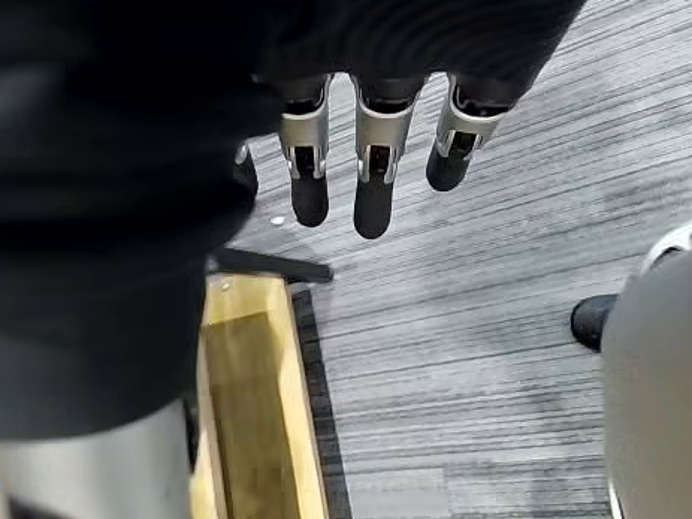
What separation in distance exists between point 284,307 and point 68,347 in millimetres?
505

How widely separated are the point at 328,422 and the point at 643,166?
19.19 inches

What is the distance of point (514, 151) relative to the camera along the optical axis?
527mm

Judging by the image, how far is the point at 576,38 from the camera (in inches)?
19.84

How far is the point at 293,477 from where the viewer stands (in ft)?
1.729

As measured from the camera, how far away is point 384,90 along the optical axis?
116 millimetres

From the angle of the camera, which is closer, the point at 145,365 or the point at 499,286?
the point at 145,365

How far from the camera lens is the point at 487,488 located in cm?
53.1

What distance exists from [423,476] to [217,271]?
14.27 inches

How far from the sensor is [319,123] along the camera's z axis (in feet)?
0.392

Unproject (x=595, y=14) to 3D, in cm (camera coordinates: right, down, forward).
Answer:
(27.8, -27.4, 49.7)

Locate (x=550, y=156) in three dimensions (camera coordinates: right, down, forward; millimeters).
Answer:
(232, -117, 511)

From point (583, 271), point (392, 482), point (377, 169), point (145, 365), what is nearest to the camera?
point (145, 365)

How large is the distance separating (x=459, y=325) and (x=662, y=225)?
0.236 metres

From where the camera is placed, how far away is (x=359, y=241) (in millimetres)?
607

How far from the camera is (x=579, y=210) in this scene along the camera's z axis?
1.635 ft

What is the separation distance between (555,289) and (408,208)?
7.71 inches

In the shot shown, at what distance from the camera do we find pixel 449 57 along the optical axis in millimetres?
62

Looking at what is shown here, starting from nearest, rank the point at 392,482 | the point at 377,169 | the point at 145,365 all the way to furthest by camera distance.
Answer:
the point at 145,365
the point at 377,169
the point at 392,482

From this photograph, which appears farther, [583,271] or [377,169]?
[583,271]

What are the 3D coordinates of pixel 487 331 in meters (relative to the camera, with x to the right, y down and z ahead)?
(0.167, 0.085, 0.535)

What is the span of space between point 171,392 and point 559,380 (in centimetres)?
52.5
